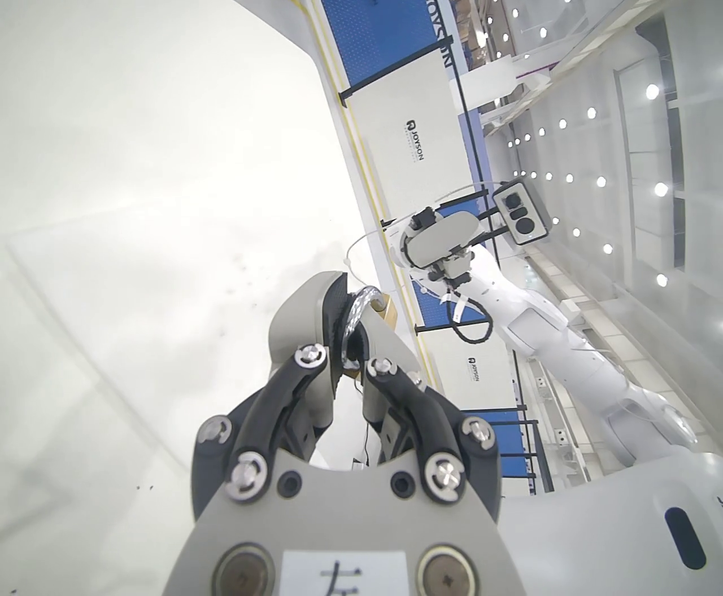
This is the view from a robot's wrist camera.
Q: How far does the camera sit from pixel (56, 360)? Reply in plain English.
A: I'd say 14.6 cm.
Q: Estimate, in the real 3D scene, the distance from pixel (375, 368) to pixel (567, 546). Reply in plain English.
A: Close to 44.5 cm.
Q: What is the depth value of pixel (375, 368)? Reply in plain English.
A: The depth is 9.1 cm.
Q: Tell which is farther away: pixel (612, 205) or pixel (478, 160). Reply in plain English.
A: I think pixel (612, 205).
